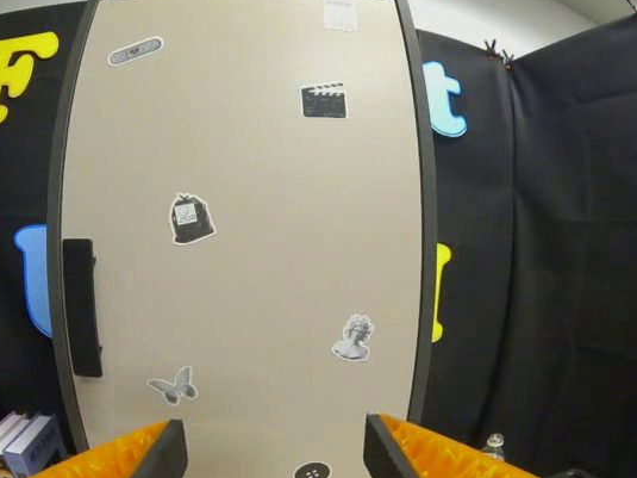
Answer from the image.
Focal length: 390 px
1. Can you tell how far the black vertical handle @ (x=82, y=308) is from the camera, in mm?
Roughly 319 mm.
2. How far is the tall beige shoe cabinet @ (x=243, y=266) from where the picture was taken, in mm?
It's about 359 mm away.
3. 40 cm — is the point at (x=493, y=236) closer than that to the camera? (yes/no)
No.
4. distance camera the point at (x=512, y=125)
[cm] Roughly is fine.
Its depth is about 106 cm.
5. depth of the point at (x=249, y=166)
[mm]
It's roughly 362 mm from the lens.
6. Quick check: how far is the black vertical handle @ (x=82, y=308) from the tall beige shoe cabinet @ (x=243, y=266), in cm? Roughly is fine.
Approximately 17 cm.
